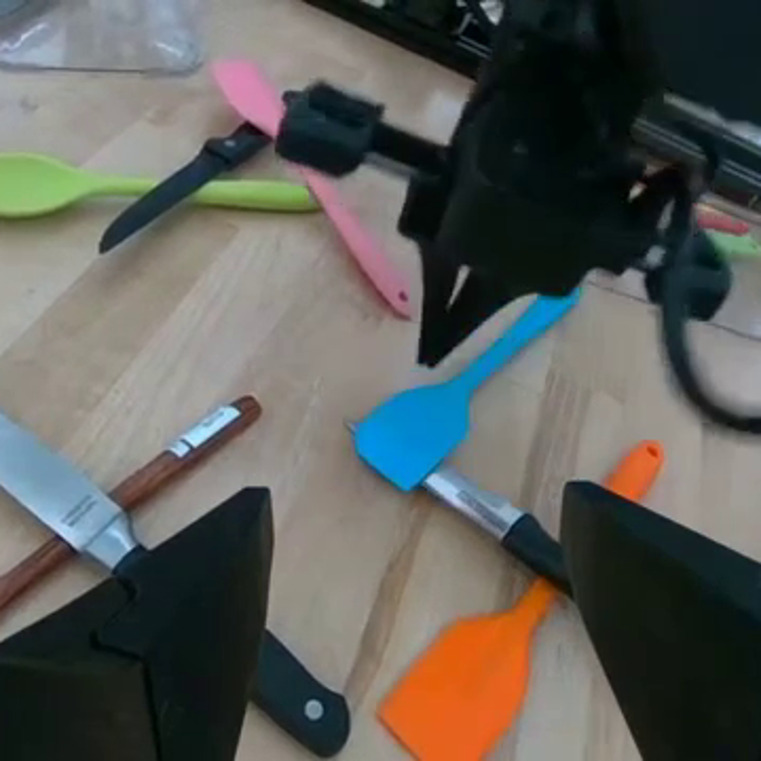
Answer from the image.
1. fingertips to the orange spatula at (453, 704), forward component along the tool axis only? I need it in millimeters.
Around 97 mm forward.
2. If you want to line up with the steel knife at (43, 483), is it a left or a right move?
I'd say left.
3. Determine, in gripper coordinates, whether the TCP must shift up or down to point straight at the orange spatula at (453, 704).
In the tool frame, the vertical direction toward the orange spatula at (453, 704) is down.
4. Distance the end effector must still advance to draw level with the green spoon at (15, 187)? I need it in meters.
0.254 m.
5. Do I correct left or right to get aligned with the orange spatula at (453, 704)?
Looks like right.
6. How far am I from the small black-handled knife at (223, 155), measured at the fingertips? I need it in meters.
About 0.324 m from the small black-handled knife at (223, 155).
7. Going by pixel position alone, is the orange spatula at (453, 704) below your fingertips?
Yes.
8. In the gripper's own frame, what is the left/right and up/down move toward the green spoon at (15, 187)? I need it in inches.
The in-plane displacement from the gripper axis to the green spoon at (15, 187) amounts to 6.9 in to the left and 1.3 in up.
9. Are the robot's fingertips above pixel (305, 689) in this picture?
Yes.
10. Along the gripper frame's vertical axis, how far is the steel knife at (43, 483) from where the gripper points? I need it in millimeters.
The up/down offset of the steel knife at (43, 483) from the tool axis, in the gripper frame, is 60 mm down.
